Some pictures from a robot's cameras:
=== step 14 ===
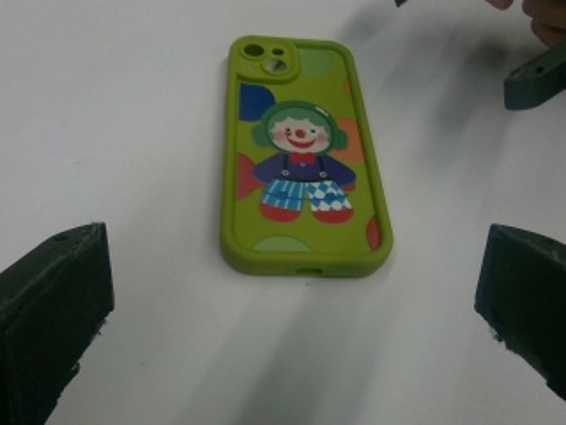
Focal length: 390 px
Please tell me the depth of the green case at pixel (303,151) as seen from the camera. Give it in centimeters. About 19.1 cm
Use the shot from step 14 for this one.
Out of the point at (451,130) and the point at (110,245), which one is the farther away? The point at (451,130)
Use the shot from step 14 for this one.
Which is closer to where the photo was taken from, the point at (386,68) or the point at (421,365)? The point at (421,365)
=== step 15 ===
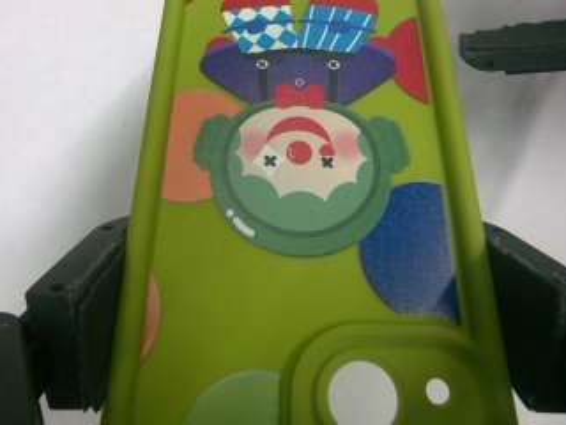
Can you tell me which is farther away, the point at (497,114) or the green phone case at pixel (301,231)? The point at (497,114)
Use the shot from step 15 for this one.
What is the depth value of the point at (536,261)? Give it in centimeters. About 6.8 cm
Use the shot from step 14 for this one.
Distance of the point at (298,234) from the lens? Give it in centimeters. About 16.6 cm
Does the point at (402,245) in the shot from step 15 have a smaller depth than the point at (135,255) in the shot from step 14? Yes
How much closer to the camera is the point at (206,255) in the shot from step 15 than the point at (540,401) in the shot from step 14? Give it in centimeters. 8.2 cm
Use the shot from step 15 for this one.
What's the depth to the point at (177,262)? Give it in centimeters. About 7.2 cm
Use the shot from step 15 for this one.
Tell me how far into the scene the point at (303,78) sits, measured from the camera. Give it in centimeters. About 8.8 cm
